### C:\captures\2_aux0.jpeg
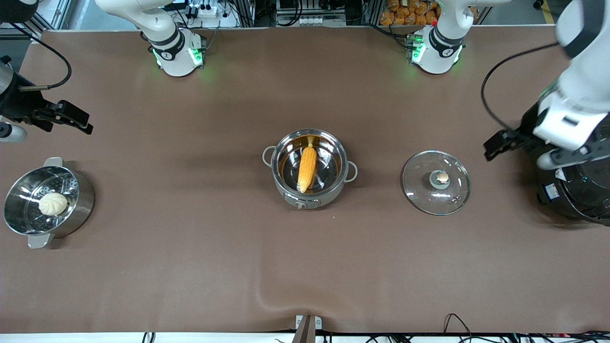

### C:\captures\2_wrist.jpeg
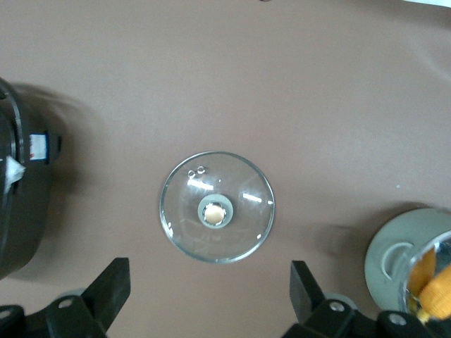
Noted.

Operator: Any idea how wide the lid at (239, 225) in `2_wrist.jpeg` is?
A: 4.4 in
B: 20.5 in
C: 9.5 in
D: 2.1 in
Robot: C
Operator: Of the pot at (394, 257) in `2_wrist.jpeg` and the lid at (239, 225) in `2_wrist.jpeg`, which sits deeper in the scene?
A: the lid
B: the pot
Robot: A
